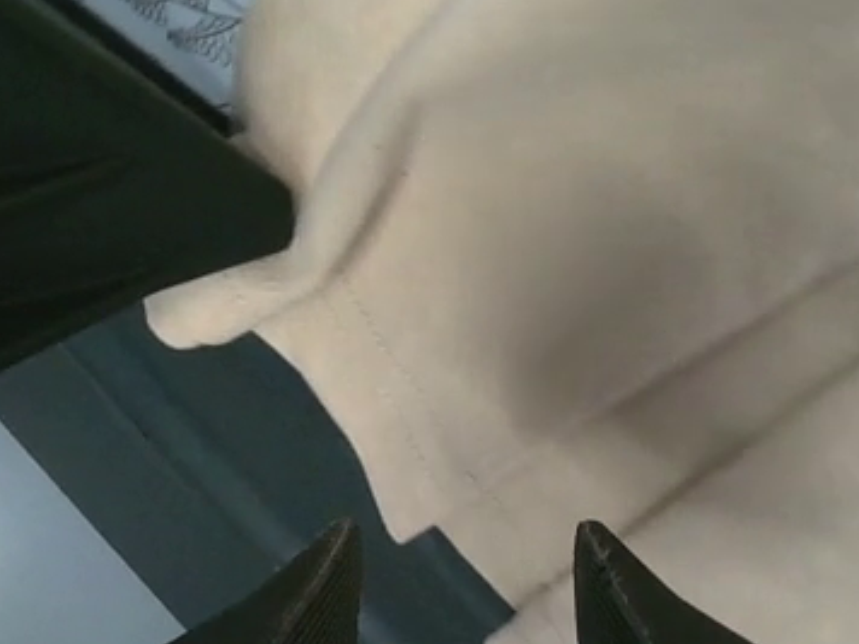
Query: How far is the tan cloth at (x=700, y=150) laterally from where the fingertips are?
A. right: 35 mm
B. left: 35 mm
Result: A
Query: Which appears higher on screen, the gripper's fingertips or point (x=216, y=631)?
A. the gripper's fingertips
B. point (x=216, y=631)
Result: A
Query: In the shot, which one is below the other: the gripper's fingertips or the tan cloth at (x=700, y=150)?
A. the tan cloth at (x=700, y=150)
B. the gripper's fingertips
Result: B
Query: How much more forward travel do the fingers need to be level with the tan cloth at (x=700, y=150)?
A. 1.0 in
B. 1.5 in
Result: B
